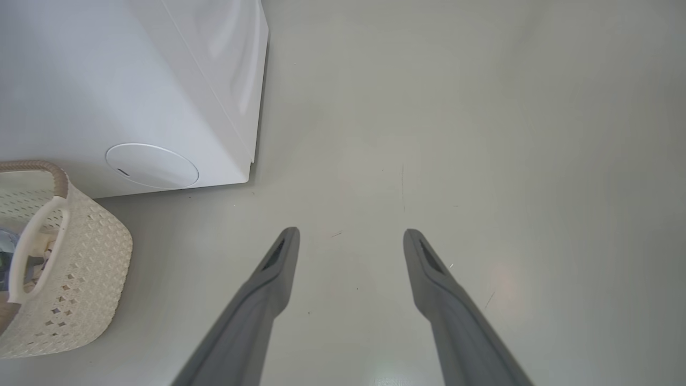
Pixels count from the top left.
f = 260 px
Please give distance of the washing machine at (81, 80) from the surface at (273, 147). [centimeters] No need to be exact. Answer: 25
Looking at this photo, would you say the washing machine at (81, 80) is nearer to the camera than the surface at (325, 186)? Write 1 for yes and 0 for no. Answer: 1
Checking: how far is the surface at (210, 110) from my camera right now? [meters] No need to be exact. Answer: 0.28
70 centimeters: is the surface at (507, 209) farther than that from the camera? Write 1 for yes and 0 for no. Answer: 0
